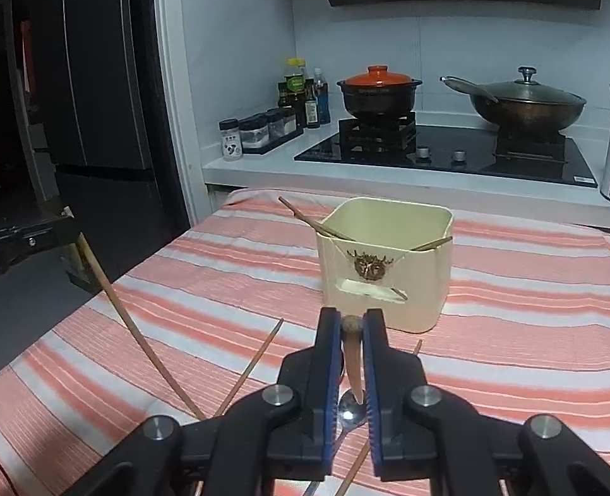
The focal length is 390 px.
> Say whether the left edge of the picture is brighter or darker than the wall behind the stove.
darker
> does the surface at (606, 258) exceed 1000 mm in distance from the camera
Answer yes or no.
No.
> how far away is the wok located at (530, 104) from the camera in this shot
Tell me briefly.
728 mm from the camera.
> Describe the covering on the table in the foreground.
a striped pink and white cloth
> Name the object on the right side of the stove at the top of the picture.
a wok with a lid
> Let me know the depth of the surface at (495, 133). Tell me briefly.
Depth: 1073 mm.
